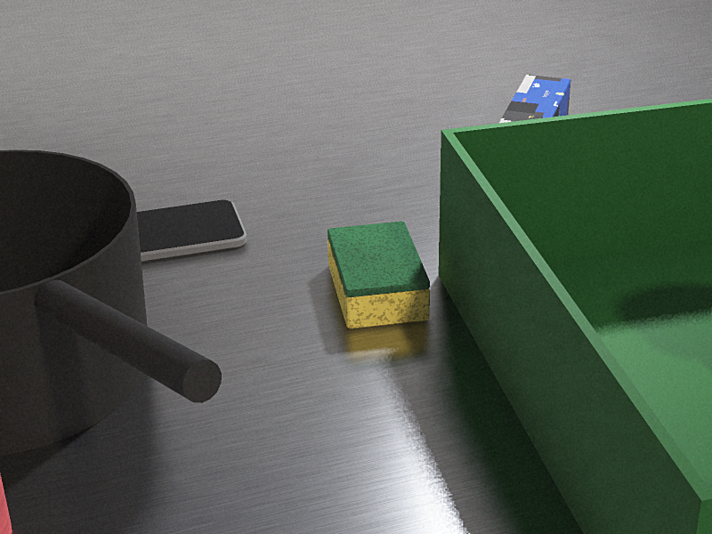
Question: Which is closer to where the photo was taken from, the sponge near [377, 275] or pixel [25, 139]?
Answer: the sponge near [377, 275]

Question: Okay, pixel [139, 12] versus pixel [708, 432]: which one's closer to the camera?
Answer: pixel [708, 432]

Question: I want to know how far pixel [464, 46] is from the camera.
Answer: about 134.4 cm

